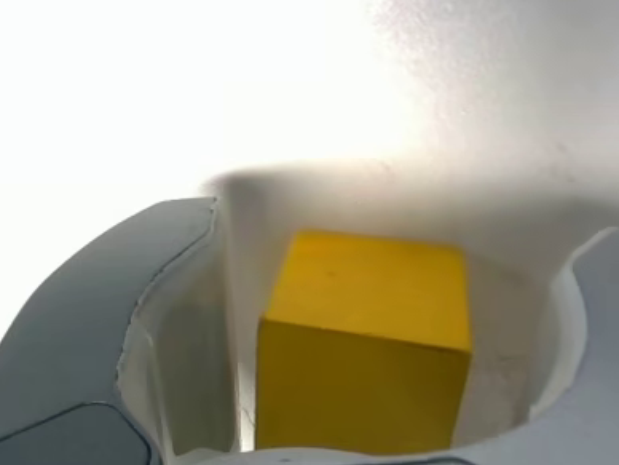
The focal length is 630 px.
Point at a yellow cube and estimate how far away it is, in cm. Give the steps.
Pixel: (362, 328)
Endpoints: (258, 337), (470, 351)
Size in the image = √((470 - 258)² + (351 - 337)²) = 212 px
Real size ≈ 4.0 cm
Depth = focal length × real size / size in the image = 630 × 4.0 / 212 = 11.9 cm
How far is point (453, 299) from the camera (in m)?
0.127
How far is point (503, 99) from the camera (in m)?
0.127
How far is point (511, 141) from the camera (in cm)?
13.0
